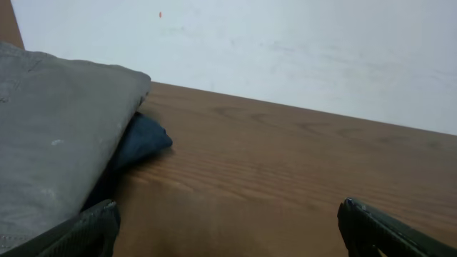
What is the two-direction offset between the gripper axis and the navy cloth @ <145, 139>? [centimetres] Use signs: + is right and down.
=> [-10.9, 7.1]
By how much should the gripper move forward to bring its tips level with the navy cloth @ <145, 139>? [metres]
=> 0.190
